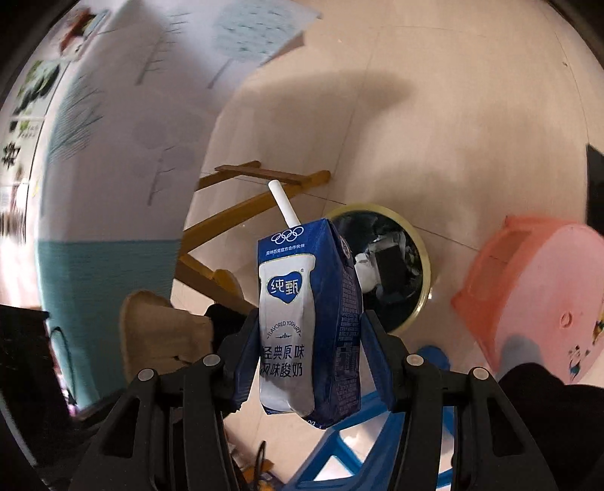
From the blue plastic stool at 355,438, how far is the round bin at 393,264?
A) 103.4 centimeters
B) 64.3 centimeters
B) 64.3 centimeters
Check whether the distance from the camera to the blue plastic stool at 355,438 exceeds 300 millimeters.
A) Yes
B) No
A) Yes
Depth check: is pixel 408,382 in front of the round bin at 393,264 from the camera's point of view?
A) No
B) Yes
B) Yes
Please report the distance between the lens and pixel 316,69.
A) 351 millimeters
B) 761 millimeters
B) 761 millimeters
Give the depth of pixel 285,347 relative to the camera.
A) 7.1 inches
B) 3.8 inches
B) 3.8 inches
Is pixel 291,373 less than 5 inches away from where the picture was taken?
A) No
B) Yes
B) Yes
